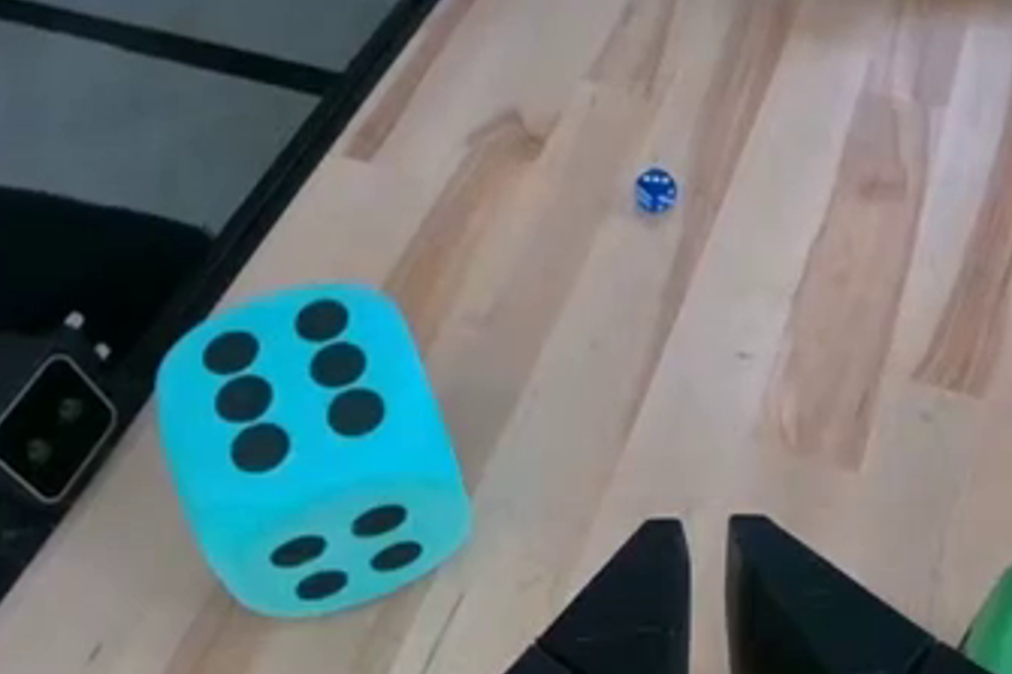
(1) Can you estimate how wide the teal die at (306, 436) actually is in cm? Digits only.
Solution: 7.6
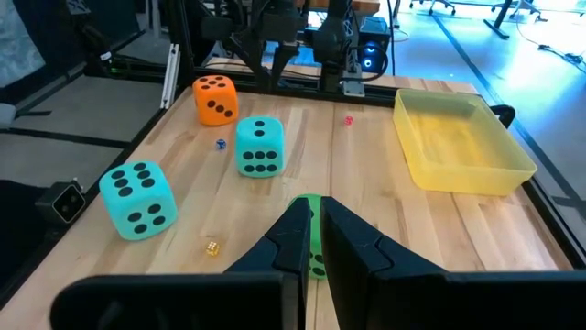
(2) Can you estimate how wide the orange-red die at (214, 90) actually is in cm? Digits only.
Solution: 7.9
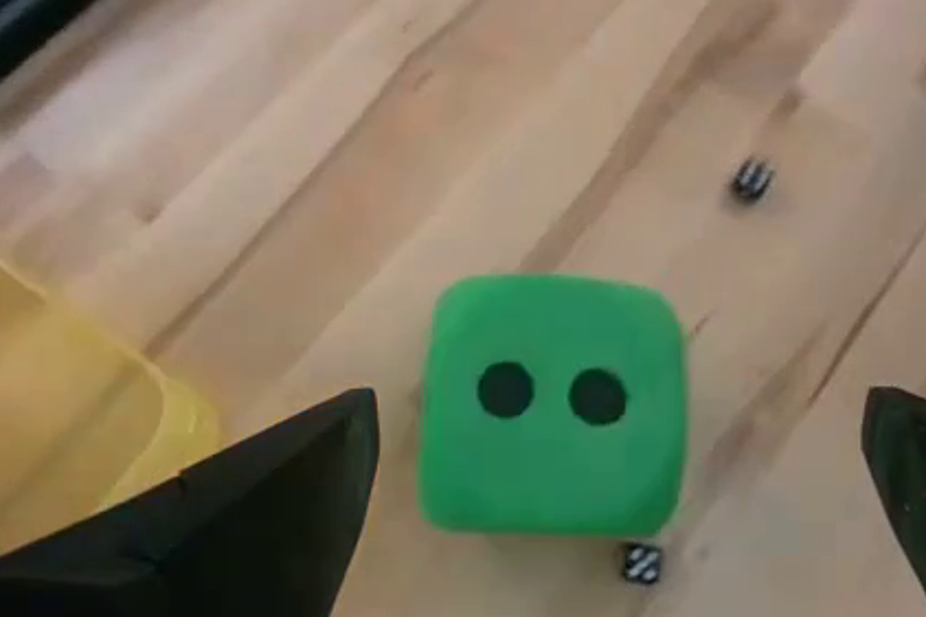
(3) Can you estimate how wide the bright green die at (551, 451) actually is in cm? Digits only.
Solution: 7.6
